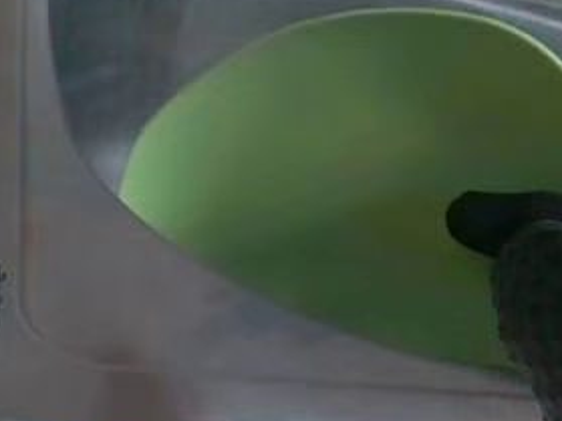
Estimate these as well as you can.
How much distance separates the camera from the spot at pixel (430,47)?
Answer: Measured from the camera, the spot at pixel (430,47) is 24.7 centimeters away.
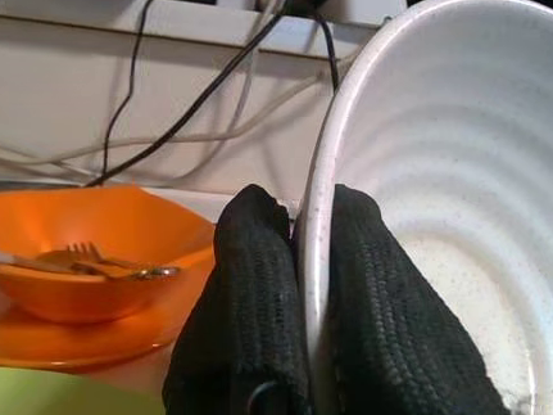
How much distance separates the camera from the spot at pixel (539,136)?
Answer: Measured from the camera, the spot at pixel (539,136) is 16.2 centimeters away.
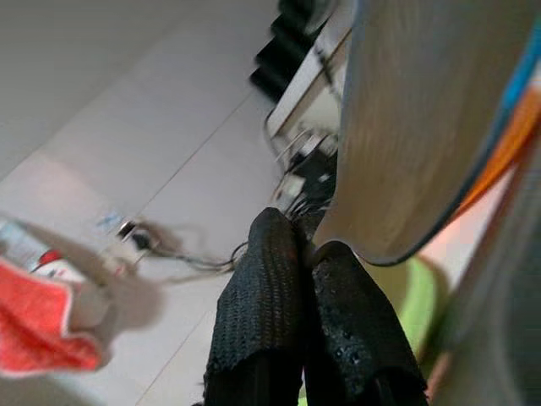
How much distance separates the camera from the spot at pixel (466,30)?
Answer: Measured from the camera, the spot at pixel (466,30) is 5.6 centimeters away.
